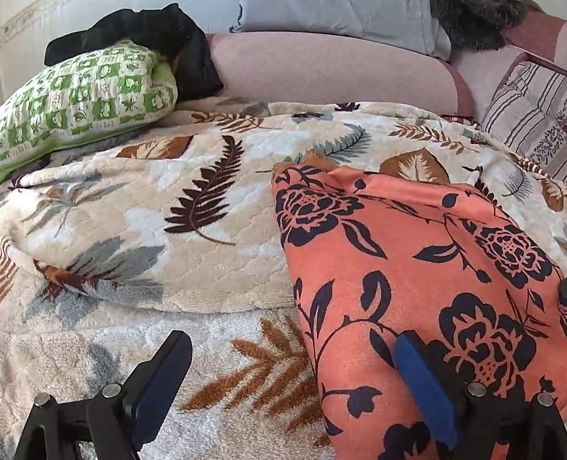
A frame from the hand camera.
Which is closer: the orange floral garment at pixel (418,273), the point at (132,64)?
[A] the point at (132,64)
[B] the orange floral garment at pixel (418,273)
B
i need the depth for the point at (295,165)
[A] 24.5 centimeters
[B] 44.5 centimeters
A
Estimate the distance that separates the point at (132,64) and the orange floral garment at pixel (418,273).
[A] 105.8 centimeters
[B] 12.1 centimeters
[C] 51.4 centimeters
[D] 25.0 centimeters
C
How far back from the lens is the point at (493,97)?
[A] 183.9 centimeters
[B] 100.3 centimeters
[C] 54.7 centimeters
C
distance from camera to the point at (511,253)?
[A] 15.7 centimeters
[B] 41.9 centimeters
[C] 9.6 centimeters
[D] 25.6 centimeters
A
